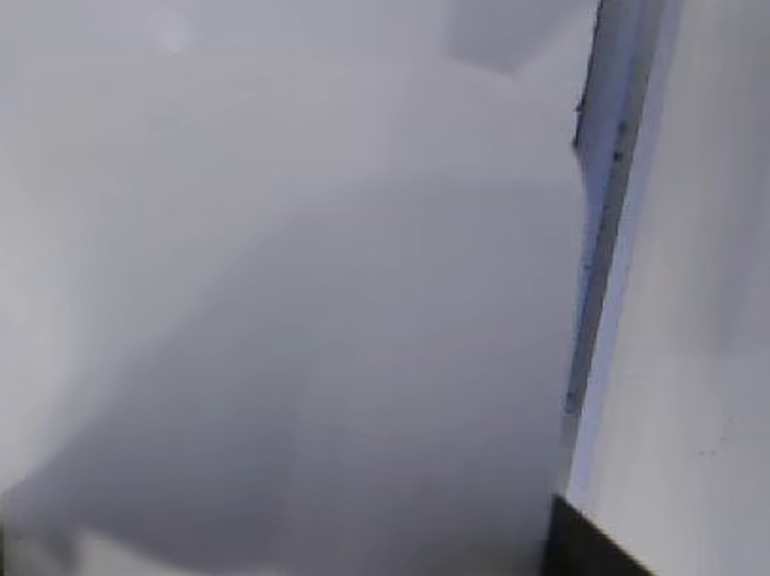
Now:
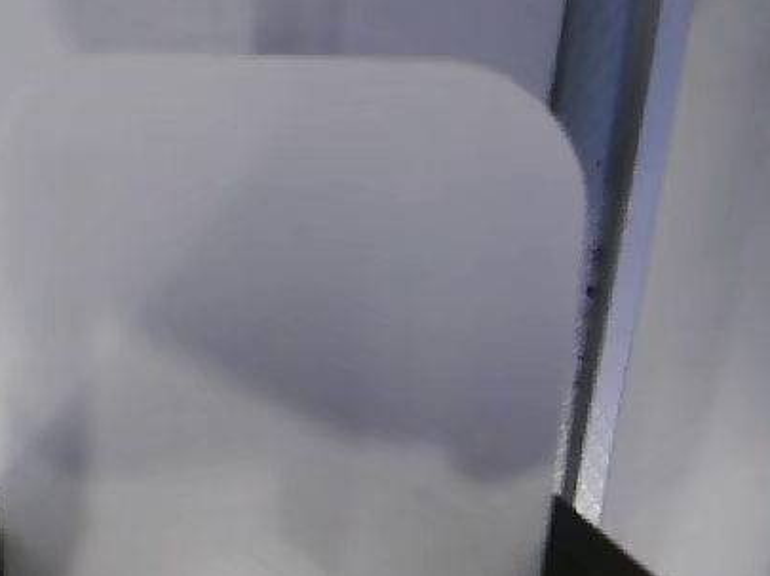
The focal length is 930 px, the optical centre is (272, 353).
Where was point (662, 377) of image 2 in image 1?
[664, 251]
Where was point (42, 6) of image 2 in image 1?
out of view
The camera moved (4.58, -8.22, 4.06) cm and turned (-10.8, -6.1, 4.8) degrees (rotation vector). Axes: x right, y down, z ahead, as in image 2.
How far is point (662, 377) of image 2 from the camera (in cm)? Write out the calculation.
In image 1: (664, 251)
Lens distortion: small
Without the rotation = (664, 251) rotated by (10.8, 6.1, -4.8) degrees = (789, 16)
Parallax in y = 16 - 377 = -361 px
Pixels from centre = 16 - 353 = -337 px
Depth = (focal length × move down - pixels from centre × move ahead) / parallax = (930 × (-8.22) - (-337) × 4.06) / (-361) = (-7644.6 - (-1368.22)) / (-361) = -6276.38 / (-361) = 17.4 cm
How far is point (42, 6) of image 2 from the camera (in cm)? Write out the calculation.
In image 1: out of view, so can't triangulate
Depth ≈ 14.7 cm
